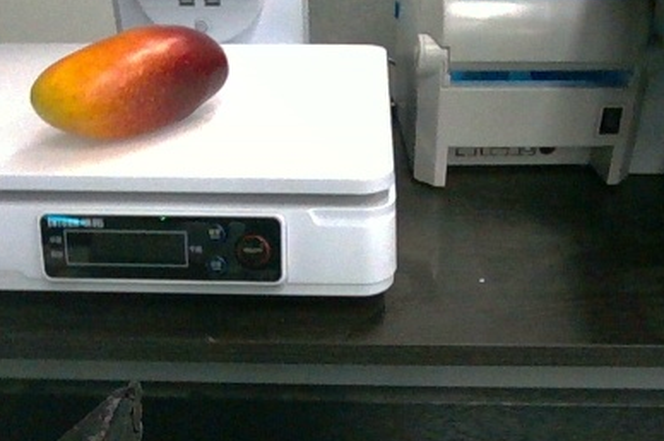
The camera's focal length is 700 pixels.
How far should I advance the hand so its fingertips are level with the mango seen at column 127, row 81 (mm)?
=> 295
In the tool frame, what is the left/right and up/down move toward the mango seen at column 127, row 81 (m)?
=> left: 0.136 / down: 0.039
